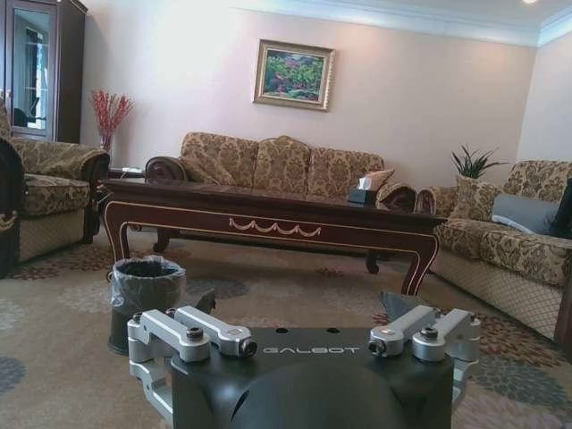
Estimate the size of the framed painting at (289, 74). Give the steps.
Actual span: about 78.5 cm
Edge pixels: (257, 70), (331, 80)
Span in the image = sqrt((331 - 257)^2 + (80 - 70)^2) = 75 px
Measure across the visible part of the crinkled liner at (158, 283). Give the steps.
Actual span: about 22.9 cm
Edge pixels: (111, 290), (185, 280)
Span in the image = sqrt((185 - 111)^2 + (290 - 280)^2) = 75 px
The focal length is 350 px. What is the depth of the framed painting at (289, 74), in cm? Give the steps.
Distance from the camera = focal length * actual span / span in the image = 350 * 78.5 / 75 = 366.3 cm
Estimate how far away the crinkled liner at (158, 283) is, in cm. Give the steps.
Distance from the camera = focal length * actual span / span in the image = 350 * 22.9 / 75 = 106.9 cm
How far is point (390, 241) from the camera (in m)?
1.75
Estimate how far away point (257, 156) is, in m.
3.49
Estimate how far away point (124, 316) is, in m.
1.09
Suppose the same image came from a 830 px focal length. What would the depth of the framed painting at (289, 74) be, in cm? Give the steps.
Distance from the camera = focal length * actual span / span in the image = 830 * 78.5 / 75 = 868.7 cm
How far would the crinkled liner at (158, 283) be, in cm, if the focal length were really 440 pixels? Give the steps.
Distance from the camera = focal length * actual span / span in the image = 440 * 22.9 / 75 = 134.3 cm
